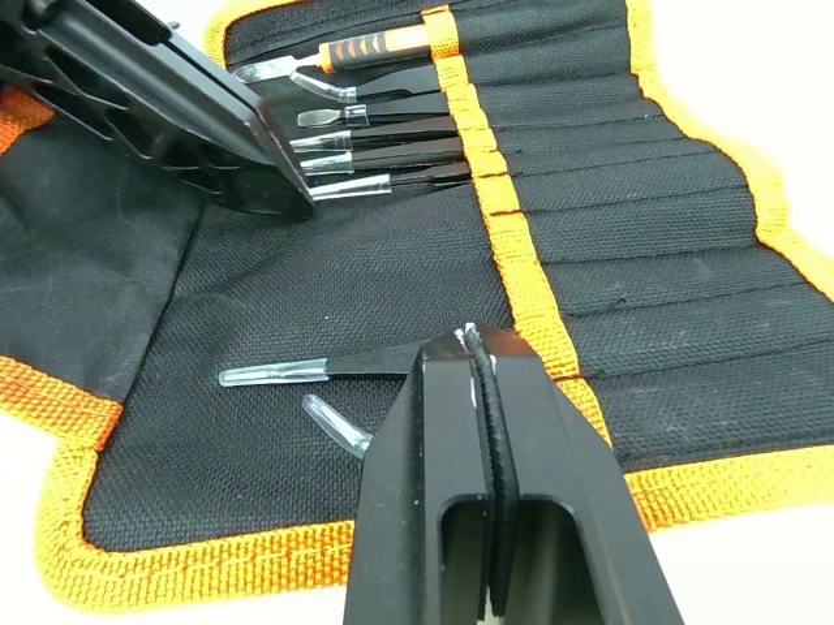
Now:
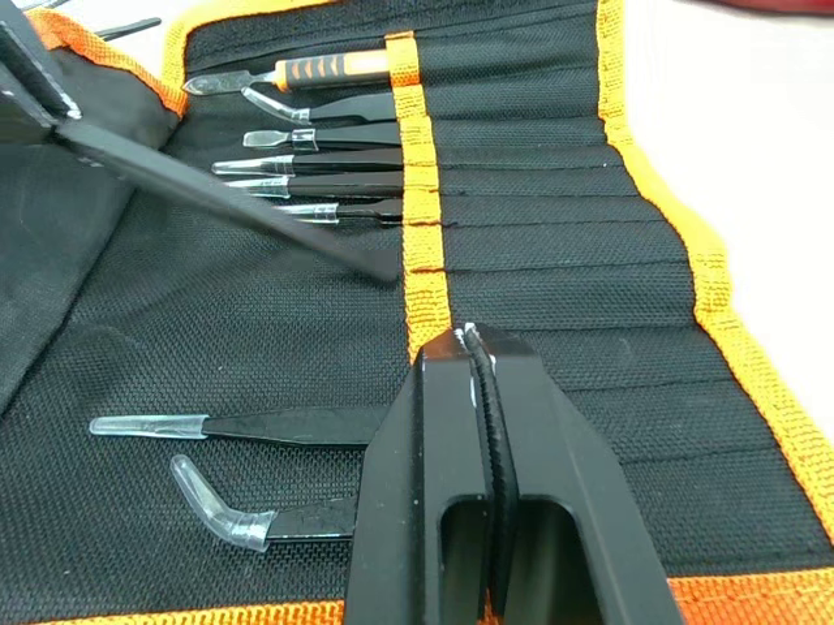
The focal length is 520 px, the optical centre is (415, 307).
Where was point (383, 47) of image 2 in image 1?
[421, 22]
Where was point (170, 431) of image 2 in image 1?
[295, 376]
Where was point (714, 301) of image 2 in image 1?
[774, 222]
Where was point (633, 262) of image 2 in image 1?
[695, 191]
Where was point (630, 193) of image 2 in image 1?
[676, 136]
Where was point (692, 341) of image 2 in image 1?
[760, 256]
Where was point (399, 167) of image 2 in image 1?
[454, 133]
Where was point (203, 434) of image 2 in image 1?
[327, 375]
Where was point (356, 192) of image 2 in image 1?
[417, 160]
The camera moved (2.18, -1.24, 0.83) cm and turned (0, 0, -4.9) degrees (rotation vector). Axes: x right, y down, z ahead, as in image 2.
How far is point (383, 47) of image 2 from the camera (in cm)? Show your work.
In image 1: (421, 22)
Lens distortion: small
Corrected for the turn = (421, 22) rotated by (0, 0, 4.9) degrees = (445, 24)
Parallax in x = 445 - 383 = 62 px
Pixels from centre = 445 - 415 = 30 px
Depth = (focal length * move right - pixels from centre * move ahead) / parallax = (520 * 2.18 - 30 * 0.83) / 62 = (1133.6 - 24.9) / 62 = 1108.7 / 62 = 17.9 cm
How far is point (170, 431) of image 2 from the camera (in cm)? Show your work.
In image 1: (295, 376)
Lens distortion: small
Corrected for the turn = (295, 376) rotated by (0, 0, 4.9) degrees = (290, 365)
Parallax in x = 290 - 170 = 120 px
Pixels from centre = 290 - 415 = -125 px
Depth = (focal length * move right - pixels from centre * move ahead) / parallax = (520 * 2.18 - (-125) * 0.83) / 120 = (1133.6 - (-103.75)) / 120 = 1237.35 / 120 = 10.3 cm
